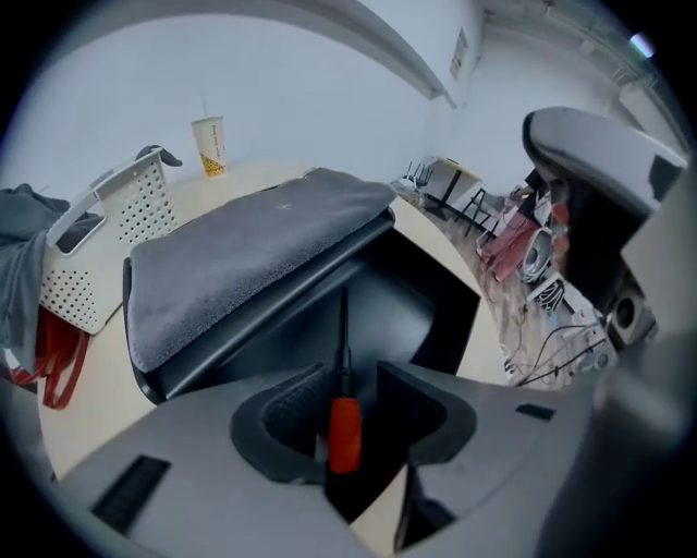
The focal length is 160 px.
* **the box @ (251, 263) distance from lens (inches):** 3.3
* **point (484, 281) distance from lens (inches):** 54.4
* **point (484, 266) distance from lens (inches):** 60.0
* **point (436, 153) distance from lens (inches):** 67.5
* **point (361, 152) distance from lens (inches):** 39.2
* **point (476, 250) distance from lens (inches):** 65.6
